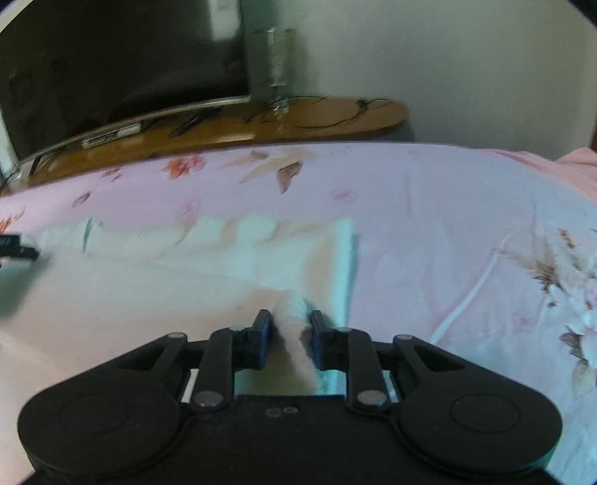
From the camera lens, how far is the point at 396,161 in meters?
0.33

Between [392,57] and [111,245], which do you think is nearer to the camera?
[111,245]

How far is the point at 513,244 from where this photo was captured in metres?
0.21

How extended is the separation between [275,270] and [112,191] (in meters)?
0.28

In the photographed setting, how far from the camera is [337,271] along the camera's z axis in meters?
0.19

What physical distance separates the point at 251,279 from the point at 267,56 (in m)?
0.83

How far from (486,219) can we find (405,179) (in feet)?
0.34

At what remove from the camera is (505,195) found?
264mm

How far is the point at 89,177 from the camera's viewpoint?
379 millimetres

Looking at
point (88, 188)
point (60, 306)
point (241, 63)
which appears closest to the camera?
point (60, 306)

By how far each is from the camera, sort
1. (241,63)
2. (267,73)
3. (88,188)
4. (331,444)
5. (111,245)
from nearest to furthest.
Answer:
(331,444) < (111,245) < (88,188) < (241,63) < (267,73)

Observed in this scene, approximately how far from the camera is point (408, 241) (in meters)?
0.22

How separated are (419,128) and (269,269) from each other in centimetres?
105.1

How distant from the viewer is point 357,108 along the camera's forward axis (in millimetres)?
785

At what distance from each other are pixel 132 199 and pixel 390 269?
0.985ft

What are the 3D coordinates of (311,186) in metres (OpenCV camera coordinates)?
(0.022, -0.070, 0.288)

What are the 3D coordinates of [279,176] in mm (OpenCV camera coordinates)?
(-12, -87, 305)

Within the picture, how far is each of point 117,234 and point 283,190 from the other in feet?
0.59

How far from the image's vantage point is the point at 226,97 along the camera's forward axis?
703 millimetres

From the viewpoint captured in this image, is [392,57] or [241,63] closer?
[241,63]

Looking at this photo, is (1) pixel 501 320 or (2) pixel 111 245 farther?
(2) pixel 111 245

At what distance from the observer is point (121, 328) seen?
0.545 feet

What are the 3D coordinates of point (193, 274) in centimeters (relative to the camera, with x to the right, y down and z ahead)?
(-7.4, 1.6, 20.3)
